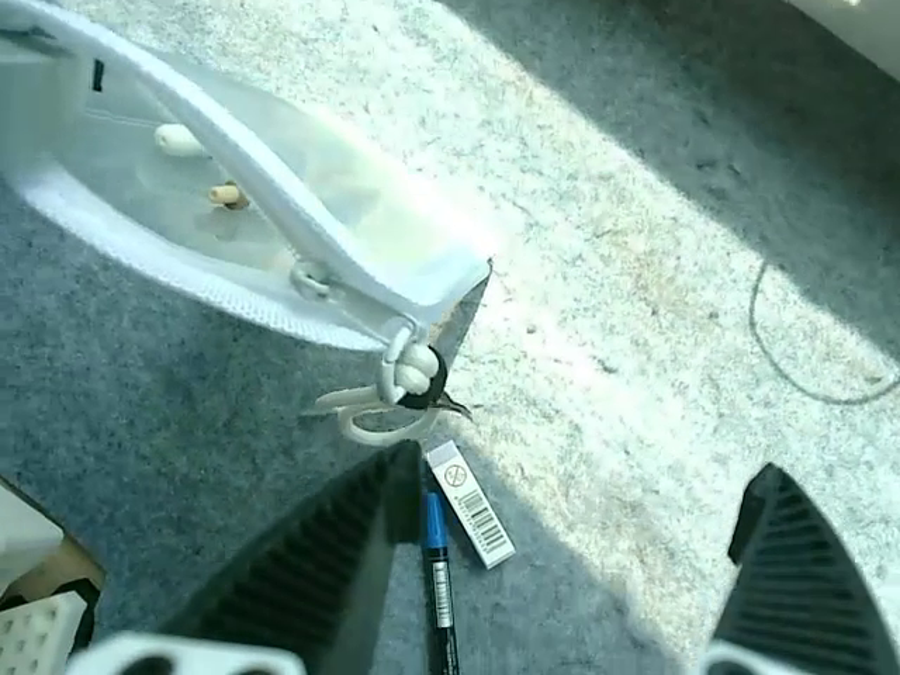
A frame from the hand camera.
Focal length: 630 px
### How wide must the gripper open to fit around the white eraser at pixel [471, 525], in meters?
0.015 m.

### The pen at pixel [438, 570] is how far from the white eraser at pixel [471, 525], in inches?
1.0 in.

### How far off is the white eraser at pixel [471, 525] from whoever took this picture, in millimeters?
286 mm.

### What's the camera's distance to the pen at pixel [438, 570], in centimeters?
28.7 cm.

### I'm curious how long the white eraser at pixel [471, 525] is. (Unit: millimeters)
59 mm.

